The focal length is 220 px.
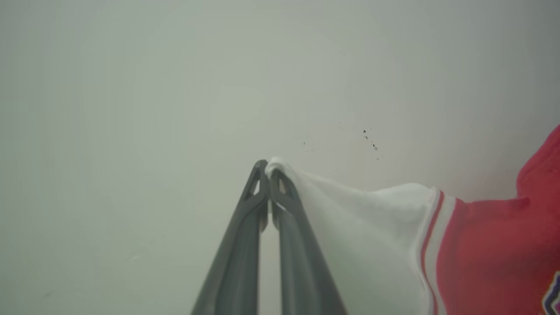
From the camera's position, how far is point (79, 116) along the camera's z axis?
322 mm

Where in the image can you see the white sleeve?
[358, 219]

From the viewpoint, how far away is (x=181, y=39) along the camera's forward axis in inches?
13.36

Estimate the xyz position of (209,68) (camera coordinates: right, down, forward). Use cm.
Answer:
(-11.5, -13.3, 34.3)

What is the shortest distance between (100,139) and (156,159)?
0.091 metres

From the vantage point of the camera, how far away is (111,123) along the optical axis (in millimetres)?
327

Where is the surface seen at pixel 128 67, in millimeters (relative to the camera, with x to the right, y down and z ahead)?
(-242, -133, 333)

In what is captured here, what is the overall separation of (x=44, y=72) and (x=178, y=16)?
229 millimetres

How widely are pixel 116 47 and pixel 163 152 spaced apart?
0.616 feet

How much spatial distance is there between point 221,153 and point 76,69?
0.267 metres

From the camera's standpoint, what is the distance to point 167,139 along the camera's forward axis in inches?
13.19

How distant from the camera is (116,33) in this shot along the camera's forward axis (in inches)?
13.08

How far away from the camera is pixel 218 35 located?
0.344 meters

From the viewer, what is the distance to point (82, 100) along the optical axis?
1.060 feet

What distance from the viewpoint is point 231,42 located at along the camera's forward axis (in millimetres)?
345
